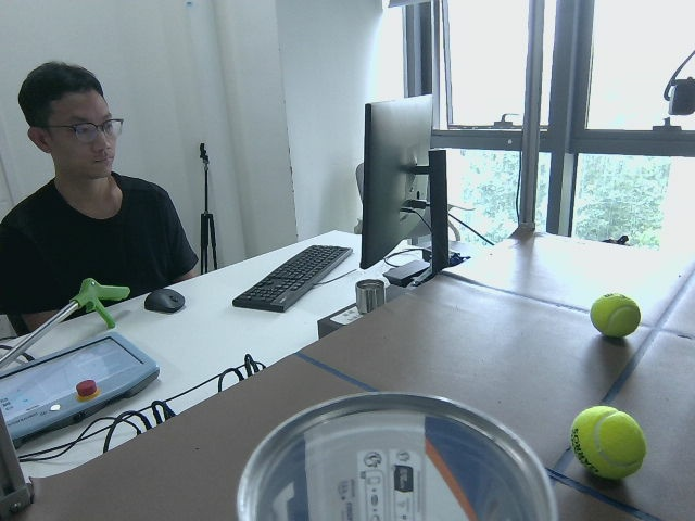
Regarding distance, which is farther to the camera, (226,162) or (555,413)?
(226,162)

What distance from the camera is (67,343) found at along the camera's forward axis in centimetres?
104.2

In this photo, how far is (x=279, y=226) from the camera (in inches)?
95.64

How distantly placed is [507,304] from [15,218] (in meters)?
1.117

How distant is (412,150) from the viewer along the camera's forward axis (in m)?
1.154

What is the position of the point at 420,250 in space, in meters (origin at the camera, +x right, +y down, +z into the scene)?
(0.216, -0.040, 1.502)

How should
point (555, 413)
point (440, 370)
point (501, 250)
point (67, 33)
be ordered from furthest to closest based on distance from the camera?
point (67, 33), point (501, 250), point (440, 370), point (555, 413)

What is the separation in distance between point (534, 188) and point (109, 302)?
3.575ft

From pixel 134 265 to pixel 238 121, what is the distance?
1.263m

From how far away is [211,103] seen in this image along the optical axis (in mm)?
2407

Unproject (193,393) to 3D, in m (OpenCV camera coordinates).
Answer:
(-0.258, 0.218, 0.846)

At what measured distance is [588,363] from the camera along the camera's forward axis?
0.702 meters

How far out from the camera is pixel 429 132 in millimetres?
1271

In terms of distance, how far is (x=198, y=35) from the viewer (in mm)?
2282

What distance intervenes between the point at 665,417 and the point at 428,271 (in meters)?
0.720

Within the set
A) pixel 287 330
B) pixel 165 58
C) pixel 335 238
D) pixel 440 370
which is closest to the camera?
pixel 440 370

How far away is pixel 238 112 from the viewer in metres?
2.367

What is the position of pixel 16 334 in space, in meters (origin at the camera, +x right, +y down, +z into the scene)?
(-0.800, 0.173, 1.216)

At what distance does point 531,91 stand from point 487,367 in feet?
2.503

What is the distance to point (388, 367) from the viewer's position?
2.359ft

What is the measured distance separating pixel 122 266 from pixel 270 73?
4.059 ft

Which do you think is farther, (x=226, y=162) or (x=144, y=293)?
(x=226, y=162)

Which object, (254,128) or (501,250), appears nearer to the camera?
(501,250)
